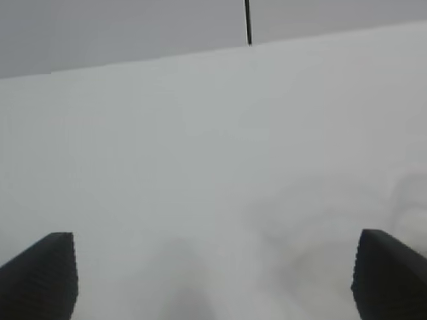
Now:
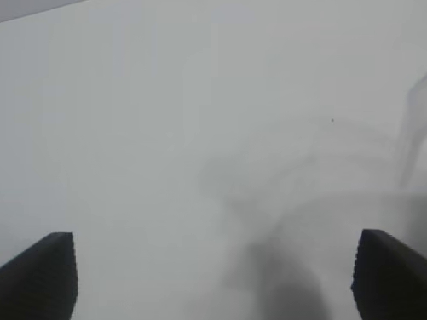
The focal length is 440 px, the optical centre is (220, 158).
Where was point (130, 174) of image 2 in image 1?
[190, 188]
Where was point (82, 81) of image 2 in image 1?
[154, 107]
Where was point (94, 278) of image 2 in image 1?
[157, 264]
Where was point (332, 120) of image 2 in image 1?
[355, 165]
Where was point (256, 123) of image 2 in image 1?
[293, 160]
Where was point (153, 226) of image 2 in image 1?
[205, 231]
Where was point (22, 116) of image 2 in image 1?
[105, 130]
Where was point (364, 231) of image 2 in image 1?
on the gripper
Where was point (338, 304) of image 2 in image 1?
[342, 307]
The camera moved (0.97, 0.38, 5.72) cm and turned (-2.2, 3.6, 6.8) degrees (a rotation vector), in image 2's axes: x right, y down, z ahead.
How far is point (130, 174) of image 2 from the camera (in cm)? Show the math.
Match in image 1: (190, 188)
Lens distortion: small
Corrected for the turn = (190, 188) rotated by (2.2, -3.6, -6.8) degrees = (165, 176)
Parallax in x = 165 - 130 = 35 px
Pixels from centre = 165 - 220 = -55 px
Depth = (focal length * move right - pixels from centre * move ahead) / parallax = (440 * 0.97 - (-55) * 5.72) / 35 = (426.8 - (-314.6)) / 35 = 741.4 / 35 = 21.2 cm
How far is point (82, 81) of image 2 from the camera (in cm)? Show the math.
Match in image 1: (154, 107)
Lens distortion: small
Corrected for the turn = (154, 107) rotated by (2.2, -3.6, -6.8) degrees = (118, 99)
Parallax in x = 118 - 82 = 36 px
Pixels from centre = 118 - 220 = -102 px
Depth = (focal length * move right - pixels from centre * move ahead) / parallax = (440 * 0.97 - (-102) * 5.72) / 36 = (426.8 - (-583.44)) / 36 = 1010.24 / 36 = 28.1 cm
